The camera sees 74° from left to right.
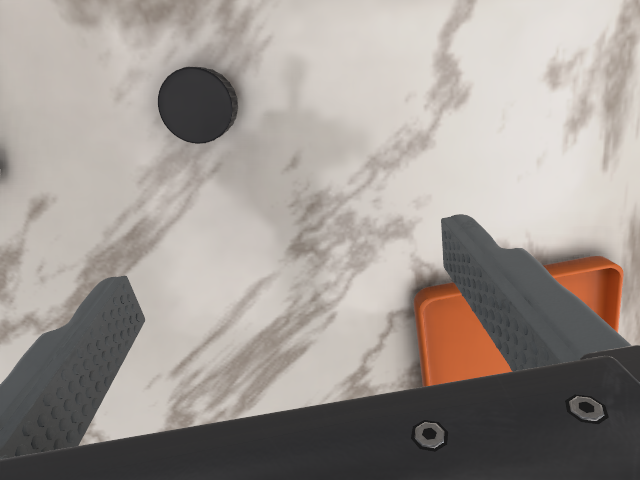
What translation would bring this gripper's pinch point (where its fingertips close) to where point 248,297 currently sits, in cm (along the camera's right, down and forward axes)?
(-3.5, 2.6, 12.2)

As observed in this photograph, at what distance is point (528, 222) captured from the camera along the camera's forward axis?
0.875 ft

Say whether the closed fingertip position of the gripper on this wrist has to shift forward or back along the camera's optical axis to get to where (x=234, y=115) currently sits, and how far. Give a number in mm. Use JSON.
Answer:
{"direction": "forward", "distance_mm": 74}

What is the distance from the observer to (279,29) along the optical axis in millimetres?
219

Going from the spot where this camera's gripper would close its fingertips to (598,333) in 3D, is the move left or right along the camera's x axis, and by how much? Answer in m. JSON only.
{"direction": "right", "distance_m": 0.067}

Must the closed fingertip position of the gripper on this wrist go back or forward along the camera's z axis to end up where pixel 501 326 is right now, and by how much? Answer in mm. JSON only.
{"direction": "back", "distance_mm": 45}

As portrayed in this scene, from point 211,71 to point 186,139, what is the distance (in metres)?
0.036

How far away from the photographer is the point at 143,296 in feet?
0.883

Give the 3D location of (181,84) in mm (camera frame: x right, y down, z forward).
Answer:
(-67, -75, 204)

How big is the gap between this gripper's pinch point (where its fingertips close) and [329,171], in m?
0.110

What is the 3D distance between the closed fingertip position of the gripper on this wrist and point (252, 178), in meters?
0.109

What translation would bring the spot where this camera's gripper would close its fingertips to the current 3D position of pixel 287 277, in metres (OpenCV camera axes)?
(-0.009, 0.013, 0.119)

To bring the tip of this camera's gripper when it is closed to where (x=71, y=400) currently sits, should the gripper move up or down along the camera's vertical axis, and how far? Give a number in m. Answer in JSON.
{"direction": "down", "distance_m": 0.030}

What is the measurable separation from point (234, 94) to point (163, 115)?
39mm

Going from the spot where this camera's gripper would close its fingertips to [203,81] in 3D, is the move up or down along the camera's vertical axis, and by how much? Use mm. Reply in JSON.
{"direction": "up", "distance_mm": 87}

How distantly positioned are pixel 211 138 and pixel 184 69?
34 millimetres

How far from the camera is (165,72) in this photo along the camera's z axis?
0.733 feet

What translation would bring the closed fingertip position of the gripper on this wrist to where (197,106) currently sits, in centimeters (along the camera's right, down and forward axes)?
(-4.9, -7.6, 5.6)

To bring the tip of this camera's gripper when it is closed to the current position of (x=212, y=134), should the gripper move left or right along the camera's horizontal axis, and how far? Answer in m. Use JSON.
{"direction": "left", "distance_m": 0.043}

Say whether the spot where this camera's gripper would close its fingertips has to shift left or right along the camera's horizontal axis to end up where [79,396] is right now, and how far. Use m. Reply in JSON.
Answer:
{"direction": "left", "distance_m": 0.051}
